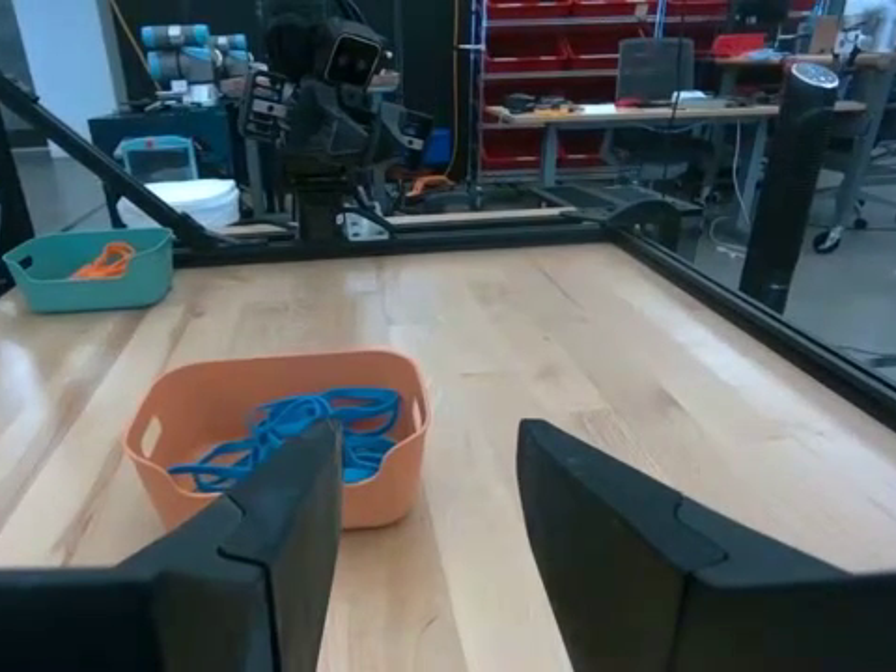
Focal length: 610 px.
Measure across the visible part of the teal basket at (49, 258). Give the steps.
True size ≈ 14.8 cm
Edges: (13, 275), (171, 266)
Size in pixels = √((171 - 13)² + (275 - 266)²) = 158 px
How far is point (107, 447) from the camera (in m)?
0.399
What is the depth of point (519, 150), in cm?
350.9
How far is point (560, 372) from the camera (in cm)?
46.3
